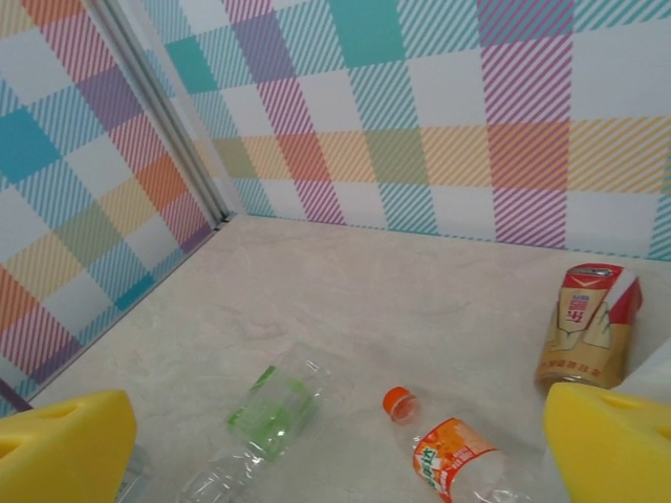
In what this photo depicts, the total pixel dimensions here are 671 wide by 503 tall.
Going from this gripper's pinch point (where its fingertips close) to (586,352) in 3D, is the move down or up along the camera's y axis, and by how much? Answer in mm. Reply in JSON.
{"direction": "down", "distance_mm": 47}

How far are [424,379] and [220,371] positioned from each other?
0.263 metres

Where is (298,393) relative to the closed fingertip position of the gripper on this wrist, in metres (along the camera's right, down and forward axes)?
(-0.033, 0.104, 0.315)

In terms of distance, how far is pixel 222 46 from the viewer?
2.060ft

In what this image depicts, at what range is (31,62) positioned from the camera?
0.624m

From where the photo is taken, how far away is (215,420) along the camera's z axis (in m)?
0.478

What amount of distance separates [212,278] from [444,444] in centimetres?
50.0

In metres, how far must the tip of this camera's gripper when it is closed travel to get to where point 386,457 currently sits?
0.336

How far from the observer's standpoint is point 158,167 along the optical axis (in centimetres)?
81.5

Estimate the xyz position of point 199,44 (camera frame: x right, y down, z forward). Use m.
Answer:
(-0.208, -0.332, 0.650)

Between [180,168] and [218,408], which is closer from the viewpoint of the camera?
[218,408]

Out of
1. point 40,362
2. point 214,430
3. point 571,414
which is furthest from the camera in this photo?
point 40,362

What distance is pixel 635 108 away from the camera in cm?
39.8

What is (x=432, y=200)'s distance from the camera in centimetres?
60.3

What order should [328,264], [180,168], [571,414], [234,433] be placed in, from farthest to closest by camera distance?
[180,168]
[328,264]
[234,433]
[571,414]

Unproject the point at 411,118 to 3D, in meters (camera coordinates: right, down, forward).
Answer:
(0.106, -0.175, 0.536)

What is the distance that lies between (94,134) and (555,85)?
70.5cm

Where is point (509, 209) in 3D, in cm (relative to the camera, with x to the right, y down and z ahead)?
(23.6, -5.8, 54.4)

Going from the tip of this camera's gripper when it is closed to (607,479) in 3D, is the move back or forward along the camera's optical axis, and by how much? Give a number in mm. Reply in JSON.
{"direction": "back", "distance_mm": 19}

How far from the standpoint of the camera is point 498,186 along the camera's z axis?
1.743ft

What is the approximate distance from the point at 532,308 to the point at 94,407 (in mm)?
474

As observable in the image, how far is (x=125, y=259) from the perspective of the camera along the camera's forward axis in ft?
2.571

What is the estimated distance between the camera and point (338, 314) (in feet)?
1.810

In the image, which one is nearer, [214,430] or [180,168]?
[214,430]

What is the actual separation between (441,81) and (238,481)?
492 mm

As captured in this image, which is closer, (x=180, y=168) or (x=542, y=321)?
(x=542, y=321)

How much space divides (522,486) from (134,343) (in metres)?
0.555
